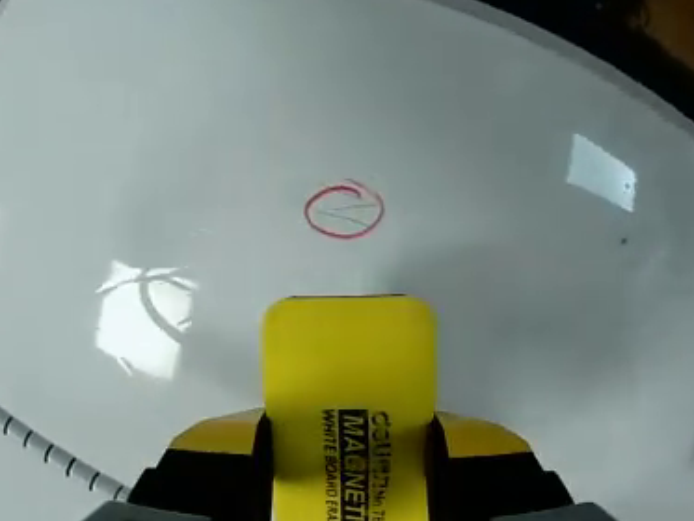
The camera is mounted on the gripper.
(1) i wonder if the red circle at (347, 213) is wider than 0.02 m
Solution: Yes.
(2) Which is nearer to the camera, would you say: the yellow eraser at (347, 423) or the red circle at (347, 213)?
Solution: The yellow eraser.
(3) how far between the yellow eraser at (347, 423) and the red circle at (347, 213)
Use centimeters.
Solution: 12.0 cm.
